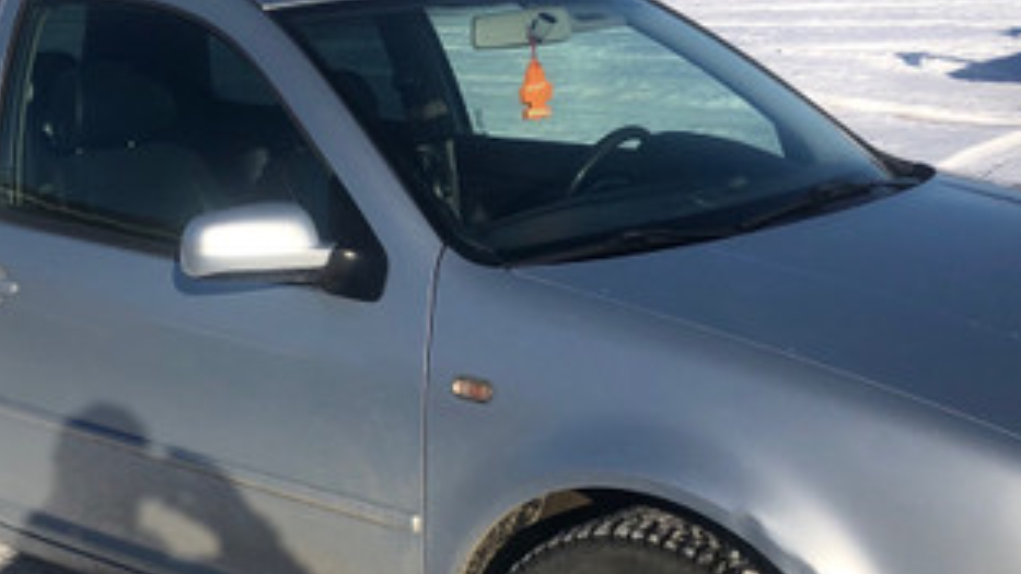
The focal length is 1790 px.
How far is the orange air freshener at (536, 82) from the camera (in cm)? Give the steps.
Edge pixels: (539, 55), (530, 121)
Real size ≈ 16.6 cm
Size in pixels = √((539 - 530)² + (121 - 55)²) = 67 px
Distance = focal length · real size / size in pixels = 1790 · 16.6 / 67 = 443.5 cm
